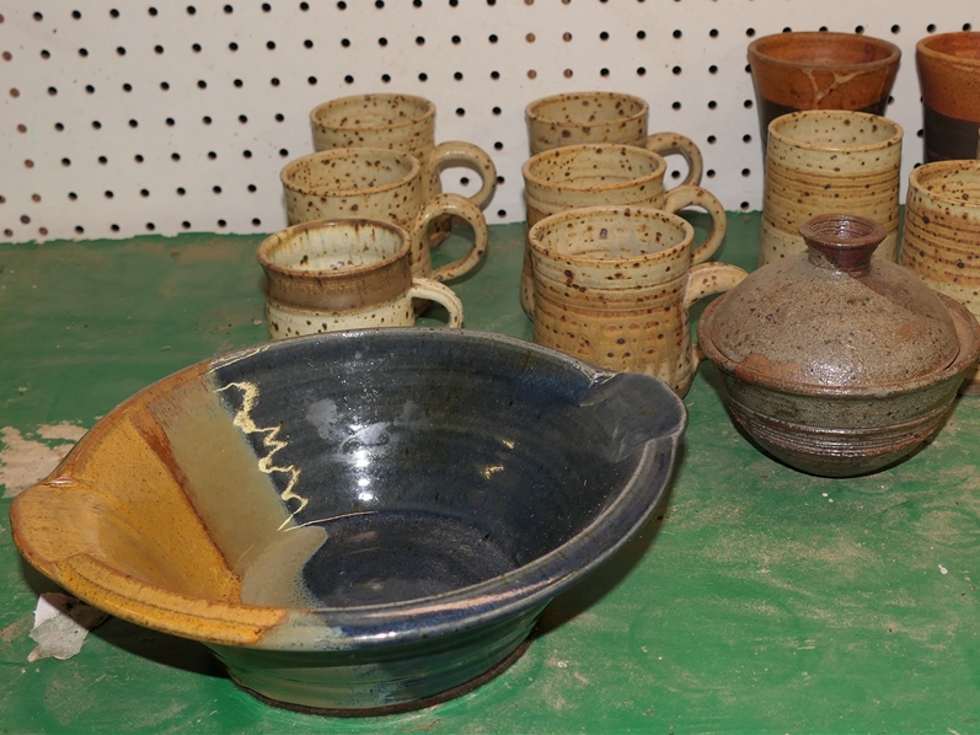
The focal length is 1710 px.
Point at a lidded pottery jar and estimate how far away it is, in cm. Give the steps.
Location: (840, 352)
Endpoints: (702, 325), (963, 379)
Span in pixels = √((963 - 702)² + (379 - 325)²) = 267 px
Real span ≈ 13.4 cm
Distance = focal length · real span / span in pixels = 1710 · 13.4 / 267 = 85.8 cm
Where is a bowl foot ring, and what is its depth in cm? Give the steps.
Location: (402, 704)
Endpoints: (237, 687), (525, 650)
Span in pixels = √((525 - 237)² + (687 - 650)²) = 290 px
Real span ≈ 13.3 cm
Distance = focal length · real span / span in pixels = 1710 · 13.3 / 290 = 78.4 cm
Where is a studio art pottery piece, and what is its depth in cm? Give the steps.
Location: (355, 505)
Endpoints: (21, 550), (670, 466)
Span in pixels = √((670 - 21)² + (550 - 466)²) = 654 px
Real span ≈ 30.8 cm
Distance = focal length · real span / span in pixels = 1710 · 30.8 / 654 = 80.5 cm
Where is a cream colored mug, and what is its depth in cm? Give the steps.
Location: (622, 290)
Endpoints: (529, 236), (701, 354)
Span in pixels = √((701 - 529)² + (354 - 236)²) = 209 px
Real span ≈ 11.3 cm
Distance = focal length · real span / span in pixels = 1710 · 11.3 / 209 = 92.5 cm
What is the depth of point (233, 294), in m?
1.155
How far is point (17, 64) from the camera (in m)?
1.199
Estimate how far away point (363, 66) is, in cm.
121.2
